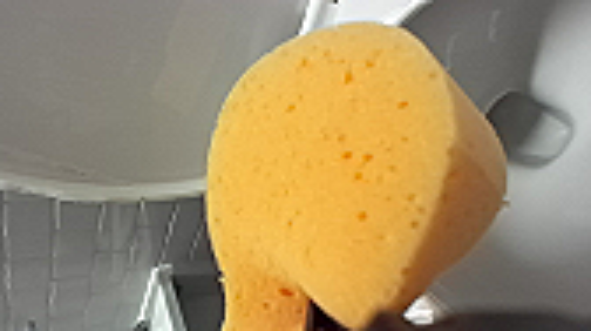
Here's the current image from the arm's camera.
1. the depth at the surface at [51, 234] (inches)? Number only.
25.2
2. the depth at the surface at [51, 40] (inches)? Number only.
9.8
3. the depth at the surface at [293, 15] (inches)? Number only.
11.9
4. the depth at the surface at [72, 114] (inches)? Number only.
11.2
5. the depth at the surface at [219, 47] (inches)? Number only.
11.7
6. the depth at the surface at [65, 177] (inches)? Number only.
11.7
